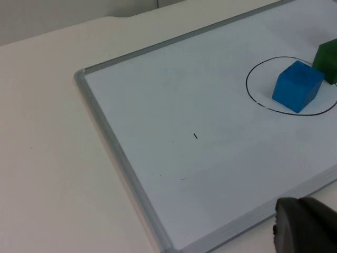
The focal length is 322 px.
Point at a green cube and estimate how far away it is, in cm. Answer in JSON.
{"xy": [327, 59], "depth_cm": 51.2}
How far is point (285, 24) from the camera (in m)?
0.666
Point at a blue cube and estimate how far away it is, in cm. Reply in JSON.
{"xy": [297, 87], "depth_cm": 47.7}
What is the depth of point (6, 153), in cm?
48.4
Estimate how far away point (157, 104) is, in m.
0.536
